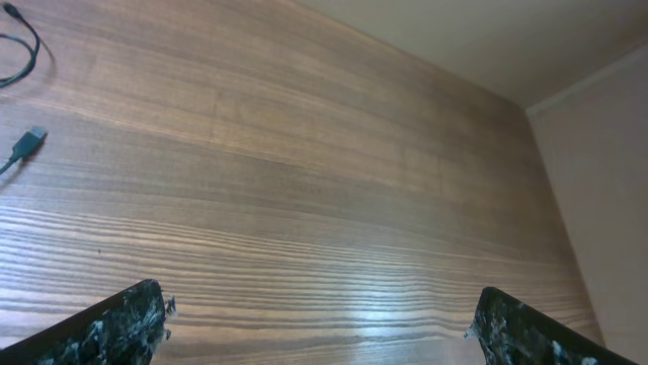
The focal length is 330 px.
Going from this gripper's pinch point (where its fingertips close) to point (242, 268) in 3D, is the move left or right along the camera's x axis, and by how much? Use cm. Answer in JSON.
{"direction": "left", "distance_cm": 10.7}

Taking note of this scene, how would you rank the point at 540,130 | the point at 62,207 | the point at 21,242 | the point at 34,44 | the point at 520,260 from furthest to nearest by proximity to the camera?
the point at 540,130 → the point at 520,260 → the point at 34,44 → the point at 62,207 → the point at 21,242

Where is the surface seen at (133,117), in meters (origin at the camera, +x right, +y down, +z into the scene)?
(-0.253, -0.088, 0.432)

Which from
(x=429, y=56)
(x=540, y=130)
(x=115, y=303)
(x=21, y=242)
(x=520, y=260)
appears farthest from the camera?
(x=540, y=130)

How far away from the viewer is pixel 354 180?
22.85 inches

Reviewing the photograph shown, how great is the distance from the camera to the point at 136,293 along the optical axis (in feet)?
0.268

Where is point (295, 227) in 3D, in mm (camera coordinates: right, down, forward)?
(-44, 66, 491)

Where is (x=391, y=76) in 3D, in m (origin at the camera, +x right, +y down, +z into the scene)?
(0.152, -0.243, 0.746)

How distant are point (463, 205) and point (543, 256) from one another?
27.8 centimetres

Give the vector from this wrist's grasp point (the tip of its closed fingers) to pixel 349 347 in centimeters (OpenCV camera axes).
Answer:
(3.7, 19.9, 36.9)

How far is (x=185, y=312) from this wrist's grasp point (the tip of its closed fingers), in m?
0.348

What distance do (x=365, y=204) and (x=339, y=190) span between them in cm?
5.4

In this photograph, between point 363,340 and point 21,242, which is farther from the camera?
point 363,340

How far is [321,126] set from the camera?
0.588 metres

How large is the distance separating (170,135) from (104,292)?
0.209 m

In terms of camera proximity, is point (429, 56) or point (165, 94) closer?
point (165, 94)

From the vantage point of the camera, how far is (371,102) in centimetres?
67.7

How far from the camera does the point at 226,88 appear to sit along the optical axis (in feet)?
1.703

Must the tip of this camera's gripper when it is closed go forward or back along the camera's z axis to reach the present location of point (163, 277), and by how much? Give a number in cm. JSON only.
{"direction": "forward", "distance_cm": 28.7}

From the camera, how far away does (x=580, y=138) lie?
2.929 ft

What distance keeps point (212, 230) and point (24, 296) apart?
0.190 m

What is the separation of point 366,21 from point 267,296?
61.4 centimetres

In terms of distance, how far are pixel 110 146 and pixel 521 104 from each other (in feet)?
3.590

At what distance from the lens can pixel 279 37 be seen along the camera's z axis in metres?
0.618

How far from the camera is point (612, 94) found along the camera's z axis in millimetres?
848

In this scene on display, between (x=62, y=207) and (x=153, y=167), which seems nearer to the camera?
(x=62, y=207)

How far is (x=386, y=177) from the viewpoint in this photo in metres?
0.621
